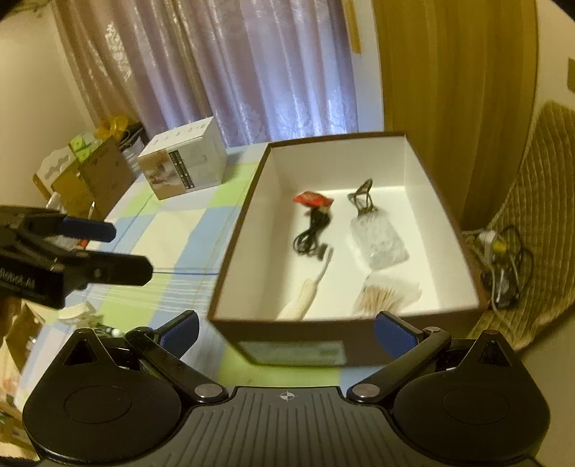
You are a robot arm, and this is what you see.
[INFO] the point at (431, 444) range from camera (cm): 3.6
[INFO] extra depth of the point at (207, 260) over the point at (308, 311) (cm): 10.7
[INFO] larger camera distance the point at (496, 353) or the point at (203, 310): point at (203, 310)
